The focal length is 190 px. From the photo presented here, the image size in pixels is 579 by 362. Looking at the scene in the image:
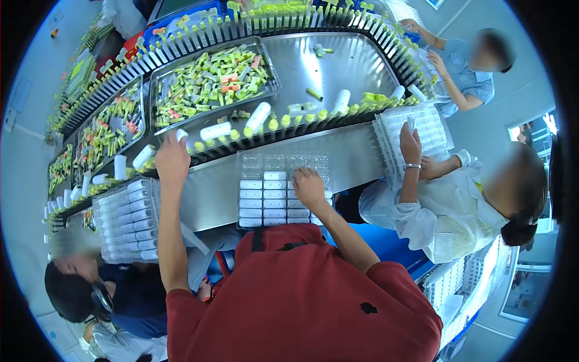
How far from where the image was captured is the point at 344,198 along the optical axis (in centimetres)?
136.8

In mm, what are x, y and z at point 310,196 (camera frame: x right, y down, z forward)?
(85, 54, 533)

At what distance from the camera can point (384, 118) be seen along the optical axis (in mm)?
581

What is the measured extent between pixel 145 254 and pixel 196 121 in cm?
53.9

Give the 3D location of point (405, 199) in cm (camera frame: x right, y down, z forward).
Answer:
(39.8, 7.1, 49.4)

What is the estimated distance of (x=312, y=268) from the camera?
34.9cm

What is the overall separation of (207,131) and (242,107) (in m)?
0.321

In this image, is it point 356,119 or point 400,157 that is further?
point 356,119

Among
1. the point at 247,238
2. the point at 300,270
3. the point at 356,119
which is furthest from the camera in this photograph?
the point at 356,119

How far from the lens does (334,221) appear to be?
477 millimetres

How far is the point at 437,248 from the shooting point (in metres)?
0.376

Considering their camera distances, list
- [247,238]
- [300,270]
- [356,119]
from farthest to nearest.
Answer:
[356,119] → [247,238] → [300,270]

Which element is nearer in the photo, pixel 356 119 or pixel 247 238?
pixel 247 238

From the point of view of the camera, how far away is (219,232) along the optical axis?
0.913m

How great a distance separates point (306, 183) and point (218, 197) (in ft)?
1.031

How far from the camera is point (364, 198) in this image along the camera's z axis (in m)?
0.919

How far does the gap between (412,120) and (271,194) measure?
52.7 centimetres

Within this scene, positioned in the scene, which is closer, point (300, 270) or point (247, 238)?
point (300, 270)

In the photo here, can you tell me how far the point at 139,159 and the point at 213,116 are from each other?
362 millimetres

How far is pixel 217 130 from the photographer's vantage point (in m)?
0.418

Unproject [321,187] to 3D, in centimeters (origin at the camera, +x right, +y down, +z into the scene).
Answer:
(12.0, 3.0, 54.6)

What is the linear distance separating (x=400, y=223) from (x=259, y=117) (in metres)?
0.522

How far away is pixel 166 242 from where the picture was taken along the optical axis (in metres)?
0.347
